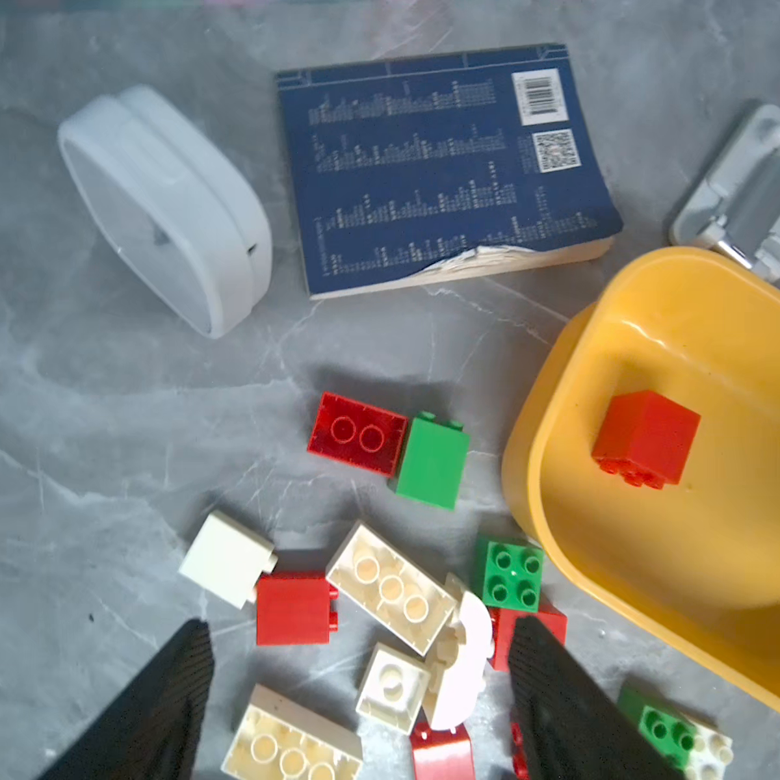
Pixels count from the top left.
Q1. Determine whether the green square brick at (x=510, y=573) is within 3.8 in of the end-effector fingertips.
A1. no

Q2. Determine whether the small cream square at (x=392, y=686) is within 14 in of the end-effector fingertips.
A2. yes

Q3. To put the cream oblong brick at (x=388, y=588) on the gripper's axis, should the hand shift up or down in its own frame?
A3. down

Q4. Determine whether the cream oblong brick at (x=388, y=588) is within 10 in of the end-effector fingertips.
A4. yes

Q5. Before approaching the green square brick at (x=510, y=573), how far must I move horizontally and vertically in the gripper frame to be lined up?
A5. right by 3.1 in, then down by 3.9 in

